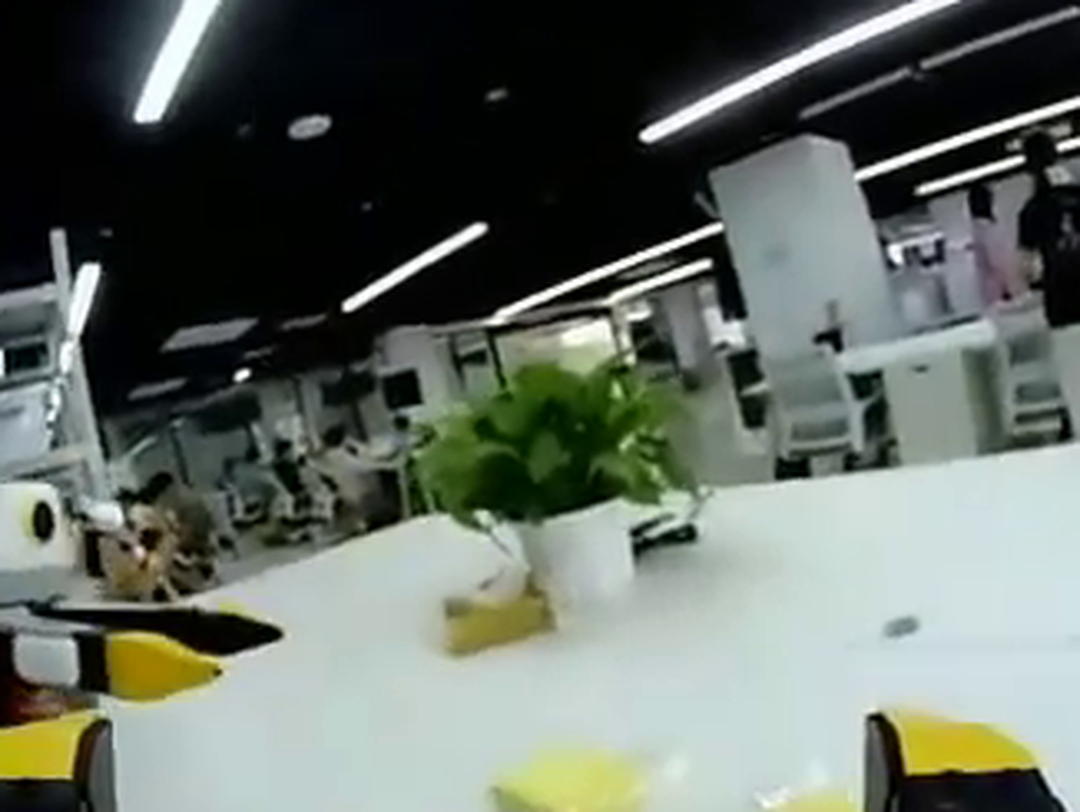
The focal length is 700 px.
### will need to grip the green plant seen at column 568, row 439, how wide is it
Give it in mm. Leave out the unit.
185

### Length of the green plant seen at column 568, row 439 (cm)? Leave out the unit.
34.9

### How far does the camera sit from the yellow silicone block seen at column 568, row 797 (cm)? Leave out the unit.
39.2

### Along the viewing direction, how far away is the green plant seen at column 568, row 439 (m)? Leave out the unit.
0.862

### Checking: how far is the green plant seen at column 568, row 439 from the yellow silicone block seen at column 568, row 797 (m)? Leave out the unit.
0.518

